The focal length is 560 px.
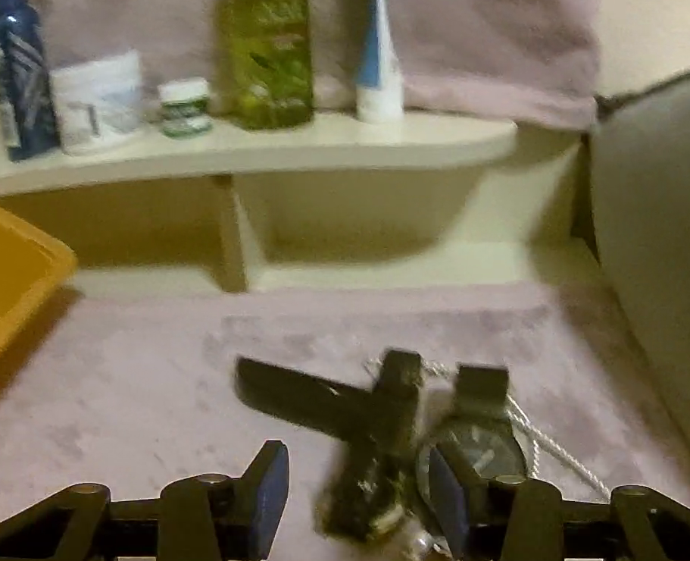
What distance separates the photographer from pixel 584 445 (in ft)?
0.738

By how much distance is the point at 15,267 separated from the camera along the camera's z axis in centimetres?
32.8

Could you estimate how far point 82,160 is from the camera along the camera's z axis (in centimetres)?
32.3

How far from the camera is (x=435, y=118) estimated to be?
34.2cm

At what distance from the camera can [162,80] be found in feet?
1.192

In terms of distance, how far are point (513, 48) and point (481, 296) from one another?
0.530 ft

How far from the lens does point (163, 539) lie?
7.0cm

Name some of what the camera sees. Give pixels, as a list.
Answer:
- watch [474,455]
- thin white cord [554,446]

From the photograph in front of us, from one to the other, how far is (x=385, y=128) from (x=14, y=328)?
0.237 m

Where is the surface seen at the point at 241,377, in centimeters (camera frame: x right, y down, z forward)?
(-4.9, 4.5, 26.1)

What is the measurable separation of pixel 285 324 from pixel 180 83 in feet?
0.558

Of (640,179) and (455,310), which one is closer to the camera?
(640,179)

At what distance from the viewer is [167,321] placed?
12.94 inches

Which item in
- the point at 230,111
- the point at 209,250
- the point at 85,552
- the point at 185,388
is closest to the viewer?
the point at 85,552

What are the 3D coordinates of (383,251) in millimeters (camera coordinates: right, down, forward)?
(28, -21, 410)

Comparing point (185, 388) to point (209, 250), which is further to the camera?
point (209, 250)

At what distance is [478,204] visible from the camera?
1.322ft

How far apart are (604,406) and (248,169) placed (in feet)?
0.727
